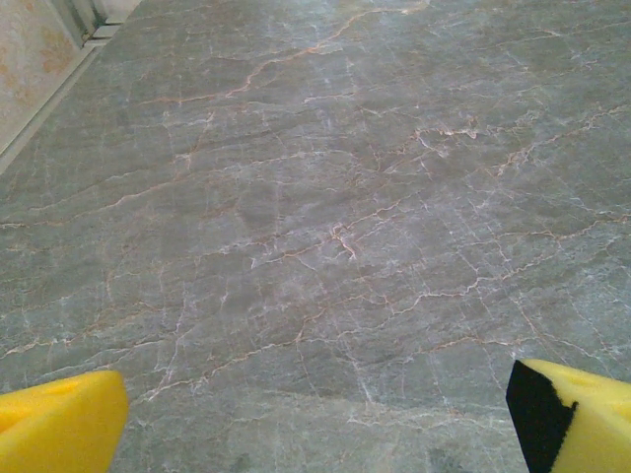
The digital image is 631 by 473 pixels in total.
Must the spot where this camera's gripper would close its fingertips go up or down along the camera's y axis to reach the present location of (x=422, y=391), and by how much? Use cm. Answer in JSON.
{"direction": "down", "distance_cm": 2.4}

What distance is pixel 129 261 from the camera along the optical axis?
0.199 metres

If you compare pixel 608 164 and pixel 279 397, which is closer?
pixel 279 397

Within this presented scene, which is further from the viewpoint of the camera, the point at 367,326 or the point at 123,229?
the point at 123,229

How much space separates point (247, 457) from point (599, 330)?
14.7cm

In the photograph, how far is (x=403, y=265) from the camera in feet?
0.596

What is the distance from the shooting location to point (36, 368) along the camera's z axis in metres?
0.169

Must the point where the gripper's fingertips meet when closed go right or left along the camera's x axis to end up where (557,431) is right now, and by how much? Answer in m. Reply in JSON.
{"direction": "right", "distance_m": 0.048}

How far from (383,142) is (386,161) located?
1.6 cm

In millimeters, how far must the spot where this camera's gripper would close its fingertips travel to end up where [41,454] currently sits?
55

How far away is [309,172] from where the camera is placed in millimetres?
224

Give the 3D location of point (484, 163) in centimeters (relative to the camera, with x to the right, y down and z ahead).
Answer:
(9.7, -4.2, 21.6)

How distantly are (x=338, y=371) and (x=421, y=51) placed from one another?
0.247 metres

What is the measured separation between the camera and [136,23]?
0.370m

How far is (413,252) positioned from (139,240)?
142mm

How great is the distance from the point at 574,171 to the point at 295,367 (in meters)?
0.178

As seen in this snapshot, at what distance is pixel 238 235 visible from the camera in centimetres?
20.2

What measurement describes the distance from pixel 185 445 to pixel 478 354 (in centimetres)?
11.9

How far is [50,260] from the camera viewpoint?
204 mm

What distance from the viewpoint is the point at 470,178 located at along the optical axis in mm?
210

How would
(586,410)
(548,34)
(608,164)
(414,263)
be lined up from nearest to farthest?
1. (586,410)
2. (414,263)
3. (608,164)
4. (548,34)

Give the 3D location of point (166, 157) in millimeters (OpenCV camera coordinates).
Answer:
(-92, -51, 245)

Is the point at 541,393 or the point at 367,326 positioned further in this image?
the point at 367,326

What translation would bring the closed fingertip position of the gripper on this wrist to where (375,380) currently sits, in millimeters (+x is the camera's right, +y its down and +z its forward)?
(24, 22, 58)

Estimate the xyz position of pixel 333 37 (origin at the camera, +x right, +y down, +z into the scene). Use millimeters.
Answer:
(19, -163, 315)

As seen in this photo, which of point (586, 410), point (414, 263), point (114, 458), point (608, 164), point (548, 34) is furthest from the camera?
point (548, 34)

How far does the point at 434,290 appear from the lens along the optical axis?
6.80 inches
